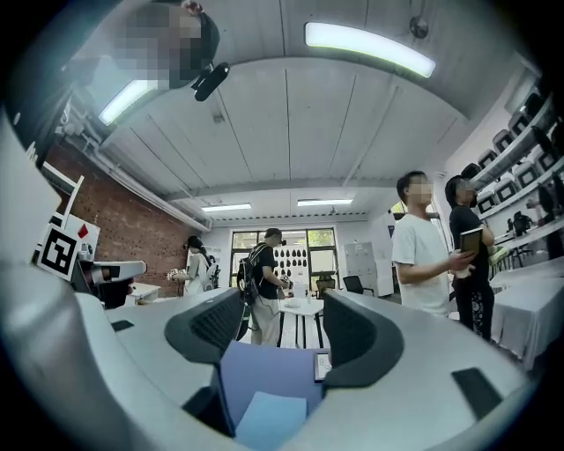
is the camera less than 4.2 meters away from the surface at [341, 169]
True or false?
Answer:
true
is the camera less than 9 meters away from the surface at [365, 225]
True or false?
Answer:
true
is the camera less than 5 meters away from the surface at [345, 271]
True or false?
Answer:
true
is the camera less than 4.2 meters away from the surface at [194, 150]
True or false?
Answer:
true
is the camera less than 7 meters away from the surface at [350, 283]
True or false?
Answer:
true
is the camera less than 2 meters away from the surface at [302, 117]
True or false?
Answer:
true
